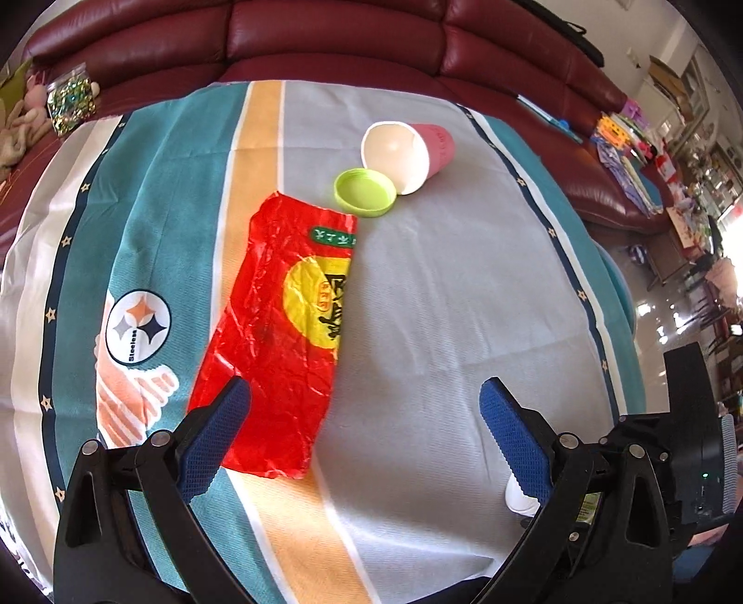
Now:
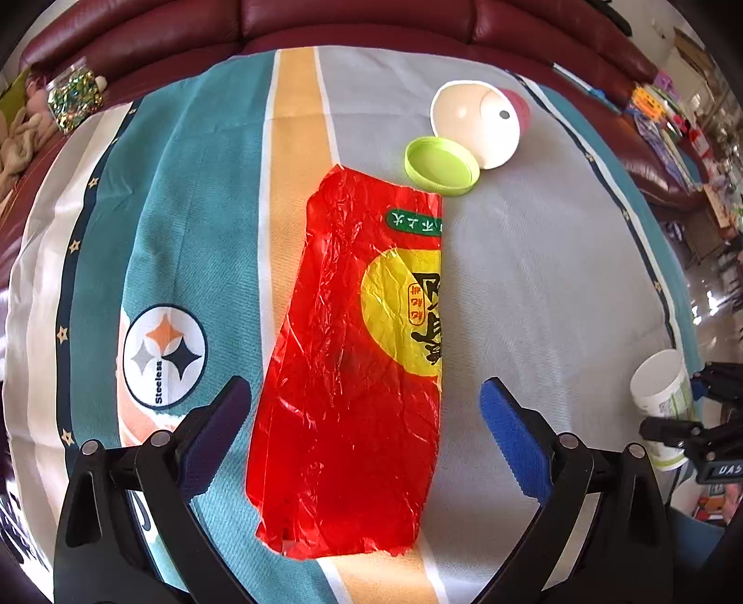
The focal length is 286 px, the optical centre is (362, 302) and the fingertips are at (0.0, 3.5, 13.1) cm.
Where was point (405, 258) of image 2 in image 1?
[321, 263]
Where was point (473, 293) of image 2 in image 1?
[376, 292]
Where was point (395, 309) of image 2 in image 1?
[308, 299]
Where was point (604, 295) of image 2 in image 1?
[513, 299]
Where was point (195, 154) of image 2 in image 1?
[173, 174]
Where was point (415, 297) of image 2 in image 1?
[324, 291]
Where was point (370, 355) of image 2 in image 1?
[286, 331]
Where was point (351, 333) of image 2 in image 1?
[274, 315]
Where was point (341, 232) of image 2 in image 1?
[273, 242]
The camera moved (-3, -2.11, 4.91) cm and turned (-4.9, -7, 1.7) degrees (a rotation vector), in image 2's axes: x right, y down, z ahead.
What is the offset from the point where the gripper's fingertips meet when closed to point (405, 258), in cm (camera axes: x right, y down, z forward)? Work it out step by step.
Same point in image 1: (321, 263)
Lens distortion: small
Without the rotation = (321, 263) rotated by (4.9, 7, -1.7) degrees = (354, 239)
Disparity in x = 354 - 405 = -51 px
Pixels from centre = 354 - 362 = -8 px
Depth = (focal length * move right - pixels from centre * move ahead) / disparity = (286 * (-3) - (-8) * 4.91) / (-51) = (-858 - (-39.28)) / (-51) = -818.72 / (-51) = 16.1 cm
Right of the camera = (x - centre x) * depth / focal length = (405 - 362) * 16.1 / 286 = 2.4 cm
Down from the camera = (y - centre y) * depth / focal length = (258 - 302) * 16.1 / 286 = -2.5 cm
From the fingertips = (right, down, depth) - fingertips = (2.4, -2.5, 16.1) - (0.0, 3.5, 13.1) = (2.4, -6.0, 3.0) cm
Would closing now pinch that exact spot? no
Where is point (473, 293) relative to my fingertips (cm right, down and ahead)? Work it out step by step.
Same point in image 1: (376, 292)
Lens distortion: too large to triangulate
Estimated depth ≈ 15.8 cm
Right of the camera ≈ 6.5 cm
Down from the camera ≈ -0.5 cm
From the fingertips = (right, down, depth) - fingertips = (6.5, -0.5, 15.8) - (0.0, 3.5, 13.1) = (6.5, -4.0, 2.7) cm
Would closing now pinch that exact spot? no
